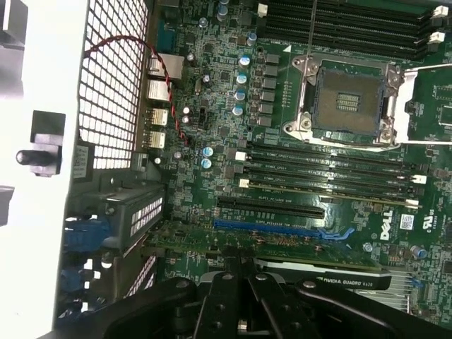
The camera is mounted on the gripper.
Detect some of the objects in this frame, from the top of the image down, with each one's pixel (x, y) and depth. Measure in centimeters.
metal CPU socket: [344, 102], 23.4 cm
green motherboard: [296, 152], 23.4 cm

